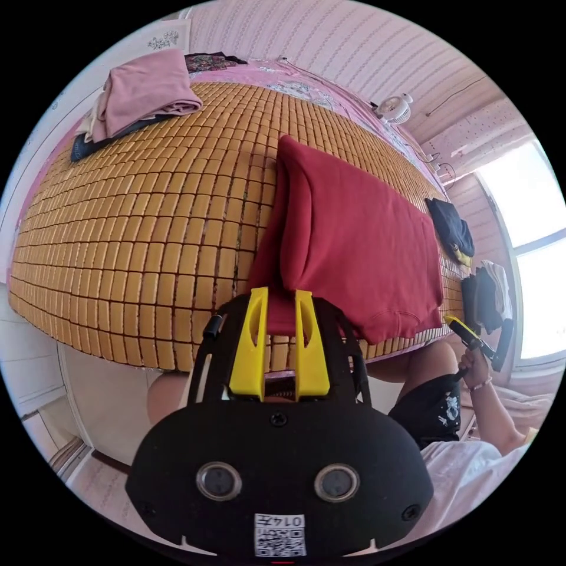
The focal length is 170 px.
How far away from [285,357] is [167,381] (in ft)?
0.537

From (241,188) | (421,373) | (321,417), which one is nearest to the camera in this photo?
(321,417)

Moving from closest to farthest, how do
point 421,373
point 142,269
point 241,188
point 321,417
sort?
point 321,417 → point 142,269 → point 241,188 → point 421,373

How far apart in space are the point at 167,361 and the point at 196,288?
0.097 meters

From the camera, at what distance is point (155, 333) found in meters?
0.157

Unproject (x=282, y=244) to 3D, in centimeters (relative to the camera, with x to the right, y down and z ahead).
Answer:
(-0.3, -5.3, 19.7)

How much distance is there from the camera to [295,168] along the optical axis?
20.9 cm

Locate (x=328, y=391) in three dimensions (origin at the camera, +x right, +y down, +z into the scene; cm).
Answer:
(1.8, 4.2, 5.9)

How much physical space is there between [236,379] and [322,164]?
0.291 m

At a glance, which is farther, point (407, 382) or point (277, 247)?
point (407, 382)

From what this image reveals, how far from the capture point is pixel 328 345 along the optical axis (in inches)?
3.11

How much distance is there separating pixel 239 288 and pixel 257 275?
27mm

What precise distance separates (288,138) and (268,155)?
0.051 meters

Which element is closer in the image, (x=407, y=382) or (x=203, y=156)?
(x=203, y=156)

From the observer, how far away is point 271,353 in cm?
20.3

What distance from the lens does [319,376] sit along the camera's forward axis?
2.57 inches

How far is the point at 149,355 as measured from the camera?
0.153 m

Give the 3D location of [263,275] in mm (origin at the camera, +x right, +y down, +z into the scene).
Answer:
(-27, -17, 202)

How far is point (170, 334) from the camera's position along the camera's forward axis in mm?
163

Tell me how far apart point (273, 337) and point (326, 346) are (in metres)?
0.135

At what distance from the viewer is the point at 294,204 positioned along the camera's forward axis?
198 mm

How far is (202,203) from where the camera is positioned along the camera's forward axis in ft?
0.642

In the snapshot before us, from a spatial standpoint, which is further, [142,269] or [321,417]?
[142,269]
